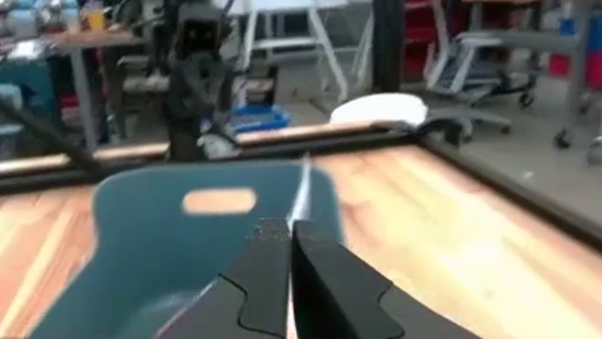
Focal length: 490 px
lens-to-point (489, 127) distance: 12 feet
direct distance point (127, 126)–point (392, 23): 7 feet
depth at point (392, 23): 13 feet
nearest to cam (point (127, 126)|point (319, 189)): point (319, 189)
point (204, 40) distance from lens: 2 feet
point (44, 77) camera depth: 7 feet
